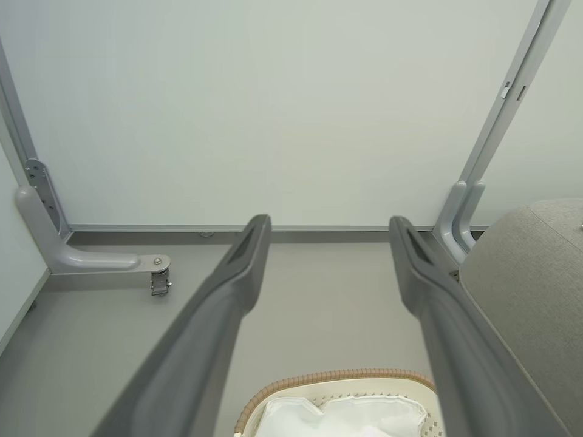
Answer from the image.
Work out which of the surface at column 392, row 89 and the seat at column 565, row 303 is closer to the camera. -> seat at column 565, row 303
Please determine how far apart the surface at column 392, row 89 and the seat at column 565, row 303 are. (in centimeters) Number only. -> 49.3
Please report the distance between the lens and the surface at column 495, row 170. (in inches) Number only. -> 30.2
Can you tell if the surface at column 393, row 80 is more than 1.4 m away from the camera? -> No.
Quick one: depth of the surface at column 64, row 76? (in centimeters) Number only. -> 51.7
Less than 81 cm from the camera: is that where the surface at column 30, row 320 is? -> Yes.
